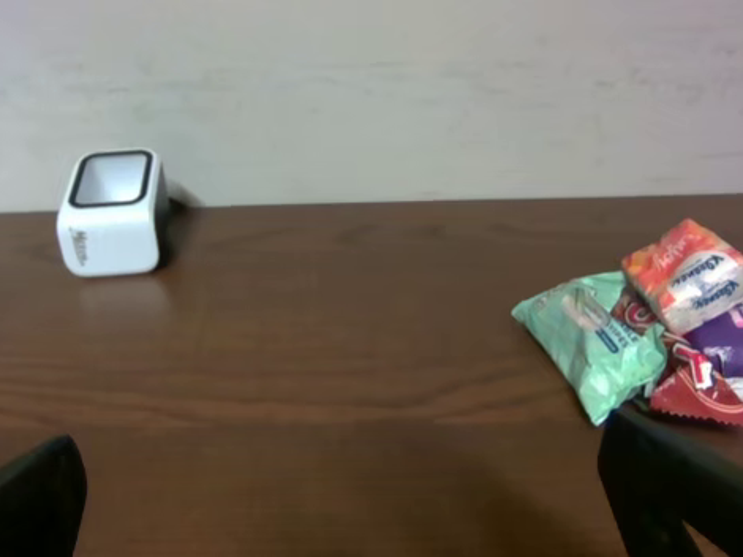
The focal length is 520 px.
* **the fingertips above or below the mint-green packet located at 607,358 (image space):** Below.
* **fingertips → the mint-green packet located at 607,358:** 27.2 centimeters.
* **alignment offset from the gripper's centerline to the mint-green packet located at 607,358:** Right 16.8 centimeters and down 9.8 centimeters.
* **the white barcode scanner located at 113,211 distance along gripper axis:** 37.5 centimeters.
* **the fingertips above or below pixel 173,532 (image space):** Above.
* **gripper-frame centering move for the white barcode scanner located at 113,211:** Left 19.7 centimeters and down 6.2 centimeters.
